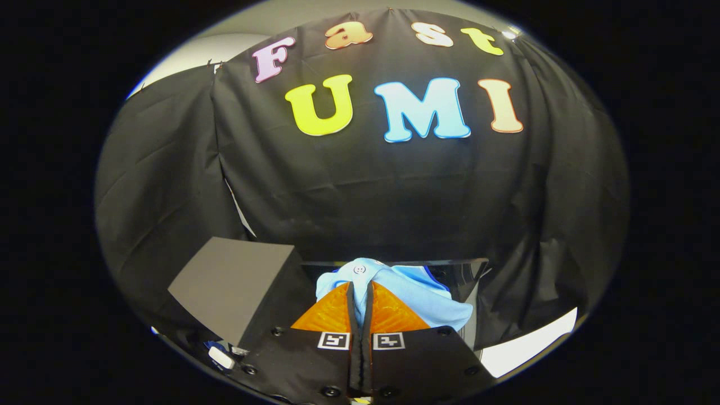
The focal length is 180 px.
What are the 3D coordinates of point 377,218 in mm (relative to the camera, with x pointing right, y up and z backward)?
(61, -47, -907)

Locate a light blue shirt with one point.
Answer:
[405,296]

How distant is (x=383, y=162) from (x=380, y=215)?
295mm

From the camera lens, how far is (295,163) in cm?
81.6

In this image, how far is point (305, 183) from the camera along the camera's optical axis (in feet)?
2.83

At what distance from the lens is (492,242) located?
862 millimetres

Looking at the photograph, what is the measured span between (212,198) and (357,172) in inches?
31.22

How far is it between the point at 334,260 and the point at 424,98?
3.549ft

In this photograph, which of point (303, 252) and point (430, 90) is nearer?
point (430, 90)

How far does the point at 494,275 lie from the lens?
35.76 inches

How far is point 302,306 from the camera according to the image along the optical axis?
1.239 ft

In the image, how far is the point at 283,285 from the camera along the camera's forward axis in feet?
1.08

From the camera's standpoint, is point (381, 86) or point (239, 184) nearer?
point (381, 86)

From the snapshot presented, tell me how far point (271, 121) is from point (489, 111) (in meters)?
0.97

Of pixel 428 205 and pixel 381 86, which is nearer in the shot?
pixel 381 86

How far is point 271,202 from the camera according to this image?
902mm

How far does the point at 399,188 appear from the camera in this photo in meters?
0.81

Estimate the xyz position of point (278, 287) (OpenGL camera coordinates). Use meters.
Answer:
(-0.176, -0.181, -0.314)
